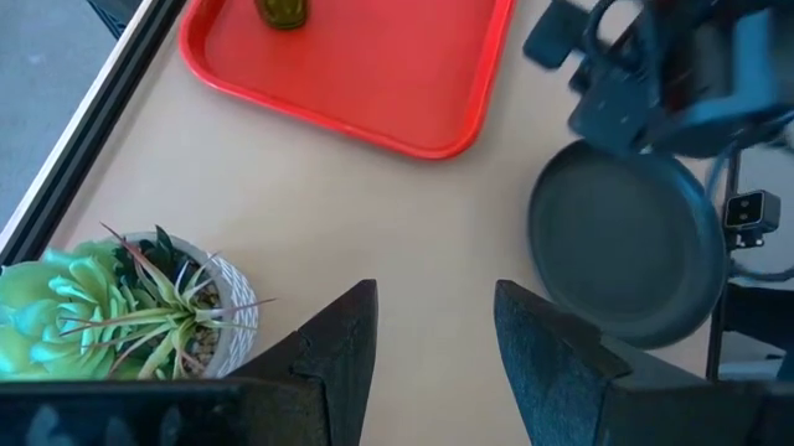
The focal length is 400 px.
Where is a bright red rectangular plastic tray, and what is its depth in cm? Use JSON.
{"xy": [381, 72], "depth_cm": 48.7}
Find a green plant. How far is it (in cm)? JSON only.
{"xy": [171, 314], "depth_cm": 25.1}
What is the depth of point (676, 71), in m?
0.239
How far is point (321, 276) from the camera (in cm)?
42.9
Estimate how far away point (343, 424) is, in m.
0.070
